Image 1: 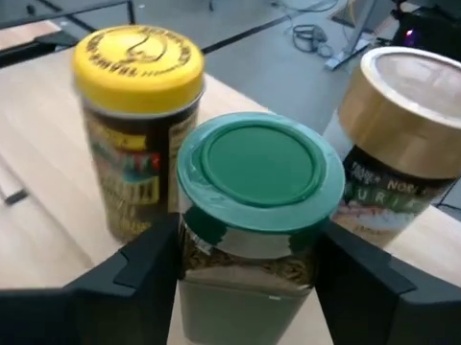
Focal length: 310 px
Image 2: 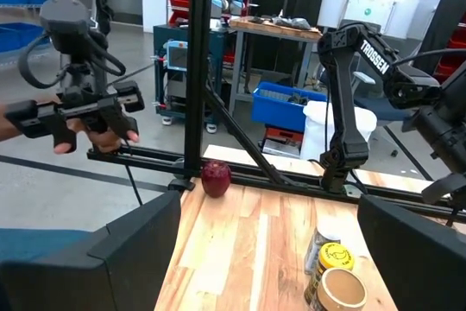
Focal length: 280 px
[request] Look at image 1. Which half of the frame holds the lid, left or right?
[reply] left
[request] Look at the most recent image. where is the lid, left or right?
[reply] right
